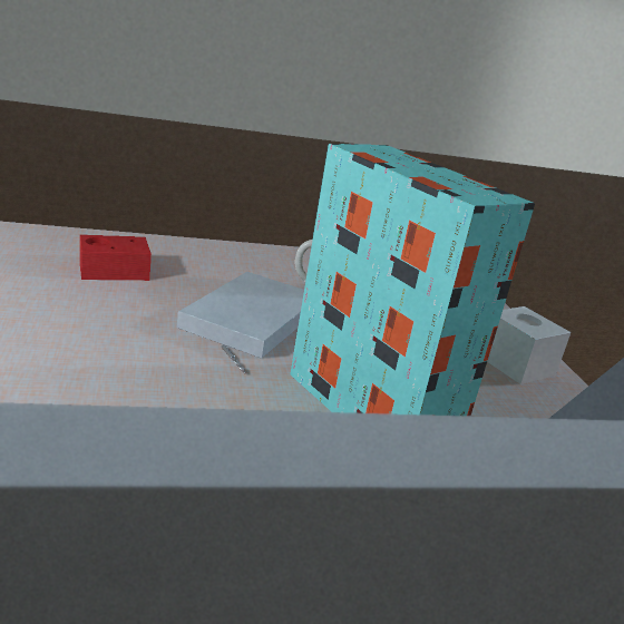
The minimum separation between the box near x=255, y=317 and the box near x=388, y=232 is 43mm.
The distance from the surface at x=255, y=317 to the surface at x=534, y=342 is 322mm.
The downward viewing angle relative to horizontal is 24 deg.
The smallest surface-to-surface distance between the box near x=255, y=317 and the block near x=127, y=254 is 103mm.
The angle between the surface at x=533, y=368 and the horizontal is 90 deg.
